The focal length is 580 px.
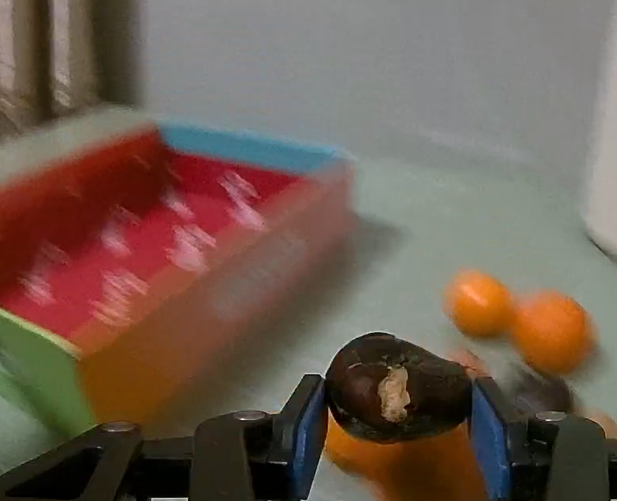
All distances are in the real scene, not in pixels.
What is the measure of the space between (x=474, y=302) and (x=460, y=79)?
318 millimetres

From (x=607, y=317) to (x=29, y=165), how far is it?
518 millimetres

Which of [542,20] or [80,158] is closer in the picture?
[80,158]

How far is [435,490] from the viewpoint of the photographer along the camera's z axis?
0.588 ft

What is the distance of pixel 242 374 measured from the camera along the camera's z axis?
274mm

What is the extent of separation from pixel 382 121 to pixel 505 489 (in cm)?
53.9

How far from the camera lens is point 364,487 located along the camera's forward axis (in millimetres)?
211

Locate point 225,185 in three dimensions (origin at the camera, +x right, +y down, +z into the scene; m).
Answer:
(-0.061, -0.047, 0.432)

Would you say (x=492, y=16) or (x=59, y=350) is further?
(x=492, y=16)

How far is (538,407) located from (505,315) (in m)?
0.09

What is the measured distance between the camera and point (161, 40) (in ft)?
2.40

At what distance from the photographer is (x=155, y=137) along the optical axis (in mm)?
438

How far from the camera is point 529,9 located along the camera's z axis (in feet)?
1.55

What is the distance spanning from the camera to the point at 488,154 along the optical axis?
546 mm

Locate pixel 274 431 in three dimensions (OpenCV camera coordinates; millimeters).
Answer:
(-6, 32, 101)

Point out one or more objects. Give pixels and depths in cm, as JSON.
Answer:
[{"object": "box", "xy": [210, 336], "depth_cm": 26.7}, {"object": "orange fruit", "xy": [430, 482], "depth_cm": 18.0}, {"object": "dark brown fruit", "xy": [400, 394], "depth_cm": 12.2}]

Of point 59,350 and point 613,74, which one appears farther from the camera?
point 613,74

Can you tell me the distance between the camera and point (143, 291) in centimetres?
33.4
